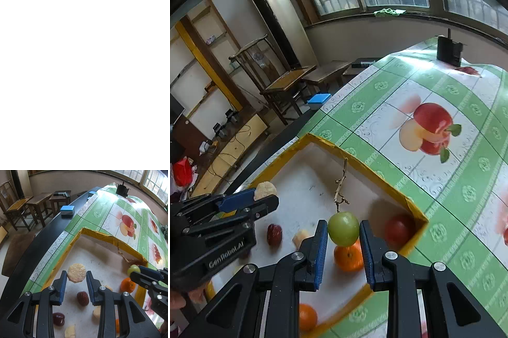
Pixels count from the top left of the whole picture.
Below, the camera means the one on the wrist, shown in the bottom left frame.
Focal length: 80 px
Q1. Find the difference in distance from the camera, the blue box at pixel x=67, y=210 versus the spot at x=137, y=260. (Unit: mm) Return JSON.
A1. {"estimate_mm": 45}

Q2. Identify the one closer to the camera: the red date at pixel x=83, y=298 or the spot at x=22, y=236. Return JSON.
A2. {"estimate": "red date at pixel x=83, y=298"}

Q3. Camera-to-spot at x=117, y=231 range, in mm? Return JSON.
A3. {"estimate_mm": 210}

